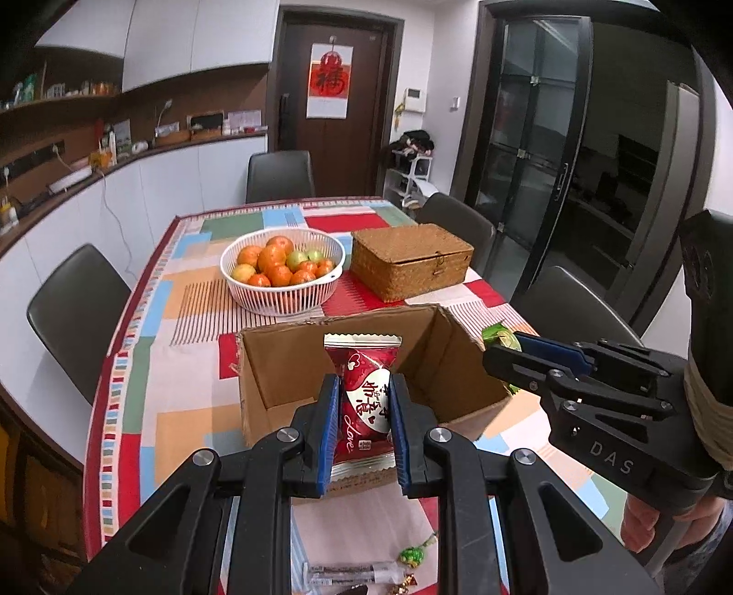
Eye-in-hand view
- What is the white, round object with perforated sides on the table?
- It is a plastic basket holding assorted fruit.
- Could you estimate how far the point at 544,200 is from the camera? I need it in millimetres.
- about 1230 mm
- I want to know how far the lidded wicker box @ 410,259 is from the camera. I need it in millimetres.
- about 535 mm
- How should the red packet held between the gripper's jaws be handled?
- It should be gripped gently but securely so that the wrapper does not burst and its contents are not crushed.
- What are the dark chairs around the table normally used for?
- They are normally used for sitting at the table, for example during meals.
